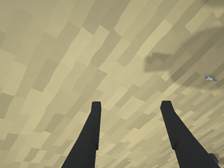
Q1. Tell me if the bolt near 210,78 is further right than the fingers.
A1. yes

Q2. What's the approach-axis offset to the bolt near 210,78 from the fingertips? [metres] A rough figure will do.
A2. 0.11 m.

